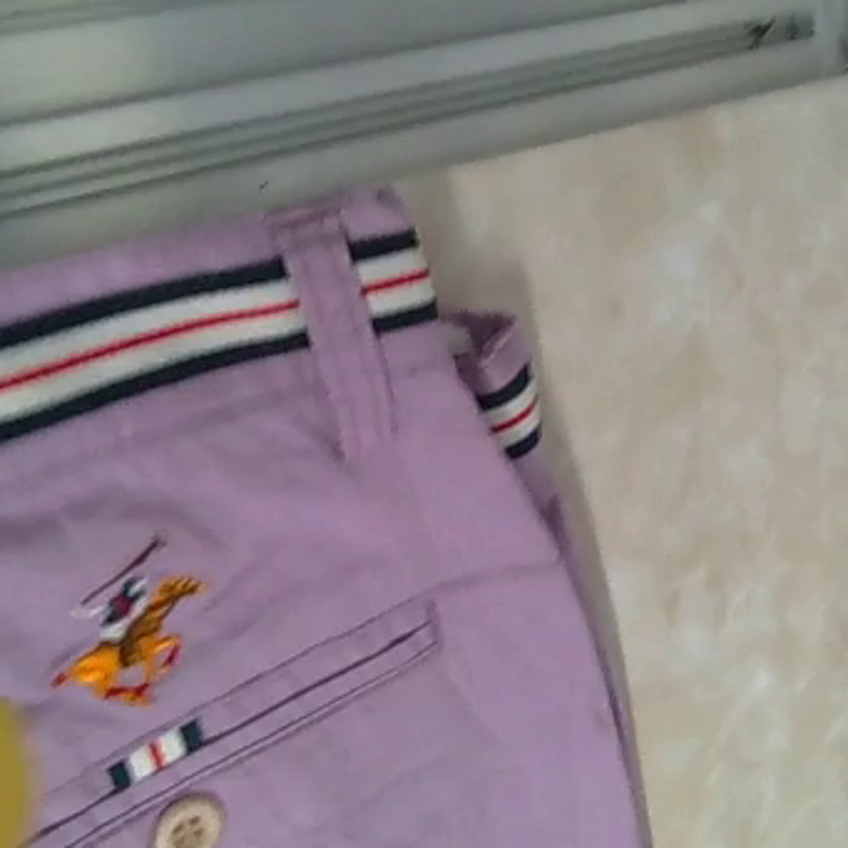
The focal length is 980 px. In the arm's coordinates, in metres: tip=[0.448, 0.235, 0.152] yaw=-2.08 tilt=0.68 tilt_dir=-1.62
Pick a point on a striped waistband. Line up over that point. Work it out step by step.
Striped waistband: pixel (16, 376)
Where the gripper would land: (123, 488)
Gap right in the picture ≈ -0.019 m
Gap up in the picture ≈ 0.024 m
Picture right, in the arm's axes = (cos(yaw), sin(yaw)) = (cos(-2.08), sin(-2.08)) = (-0.487, -0.873)
Picture up, in the arm's axes = (-sin(yaw), cos(yaw)) = (0.873, -0.487)
Move = gap right × picture right + gap up × picture up = -0.019 × (-0.487, -0.873) + 0.024 × (0.873, -0.487) = (0.030, 0.005) m
Target = tip + move = (0.448, 0.235) + (0.030, 0.005) = (0.478, 0.240) m
Distance to move = √(0.030² + 0.005²) = 0.030 m
Lined up to begin with (within 0.02 m)? 0.030 ≥ 0.02, so no
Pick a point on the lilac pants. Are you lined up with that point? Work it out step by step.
Lilac pants: pixel (314, 787)
Where the gripper would land: (123, 488)
Gap right in the picture ≈ 0.040 m
Gap up in the picture ≈ -0.080 m
Picture right, in the arm's axes = (cos(yaw), sin(yaw)) = (cos(-2.08), sin(-2.08)) = (-0.487, -0.873)
Picture up, in the arm's axes = (-sin(yaw), cos(yaw)) = (0.873, -0.487)
Move = gap right × picture right + gap up × picture up = 0.040 × (-0.487, -0.873) + (-0.080) × (0.873, -0.487) = (-0.089, 0.004) m
Target = tip + move = (0.448, 0.235) + (-0.089, 0.004) = (0.359, 0.239) m
Distance to move = √((-0.089)² + 0.004²) = 0.089 m
Lined up (within 0.02 m)? 0.089 ≥ 0.02, so no
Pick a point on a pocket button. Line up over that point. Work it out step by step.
Pocket button: pixel (187, 826)
Where the gripper would land: (123, 488)
Gap right in the picture ≈ 0.010 m
Gap up in the picture ≈ -0.079 m
Picture right, in the arm's axes = (cos(yaw), sin(yaw)) = (cos(-2.08), sin(-2.08)) = (-0.487, -0.873)
Picture up, in the arm's axes = (-sin(yaw), cos(yaw)) = (0.873, -0.487)
Move = gap right × picture right + gap up × picture up = 0.010 × (-0.487, -0.873) + (-0.079) × (0.873, -0.487) = (-0.074, 0.030) m
Target = tip + move = (0.448, 0.235) + (-0.074, 0.030) = (0.374, 0.265) m
Distance to move = √((-0.074)² + 0.030²) = 0.080 m
Lined up to begin with (within 0.02 m)? 0.080 ≥ 0.02, so no
